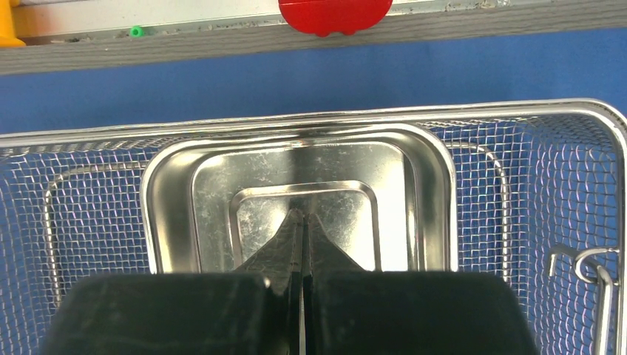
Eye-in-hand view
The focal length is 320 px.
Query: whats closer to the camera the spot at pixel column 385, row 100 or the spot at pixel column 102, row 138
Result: spot at pixel column 102, row 138
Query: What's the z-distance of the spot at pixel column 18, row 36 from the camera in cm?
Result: 22.6
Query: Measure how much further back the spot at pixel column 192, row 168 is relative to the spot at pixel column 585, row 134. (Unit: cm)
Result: 5.4
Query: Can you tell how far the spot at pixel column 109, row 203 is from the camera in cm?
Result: 21.4
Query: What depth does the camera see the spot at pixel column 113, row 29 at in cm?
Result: 22.7
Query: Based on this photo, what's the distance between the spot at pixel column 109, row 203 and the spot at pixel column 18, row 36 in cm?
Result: 13.9
